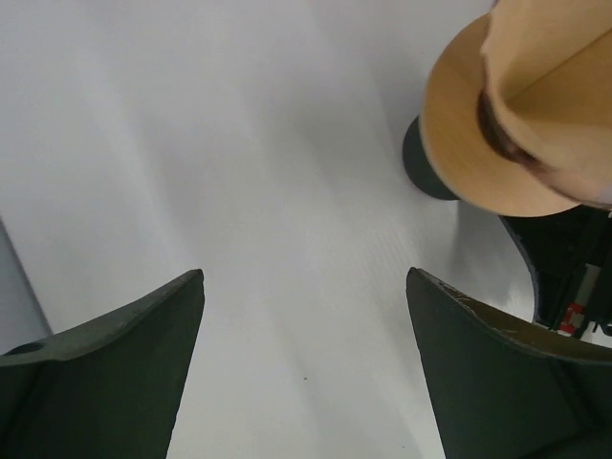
If I'm looking through this camera, how far away is pixel <162, 421> in mm? I'd say 107 millimetres.
camera to pixel <201, 351> distance pls
(in mm) It's about 370 millimetres away.
pixel <336, 436> or pixel <415, 291> nearer to camera Pixel <415, 291> is the nearer one.
Depth to pixel <444, 298>, please. (in mm) About 111 millimetres from the camera.
which of pixel <66, 41> and pixel <41, 345> does the camera see from farther away Pixel <66, 41>, I'd say.
how far pixel <444, 298> from pixel <201, 351>
(in mm) Looks like 314 millimetres.
Pixel <66, 41> is how far from pixel <415, 291> in mm? About 408 millimetres.
Quick check: how far is pixel <336, 436> from pixel <162, 421> in mm? 310 millimetres or so.
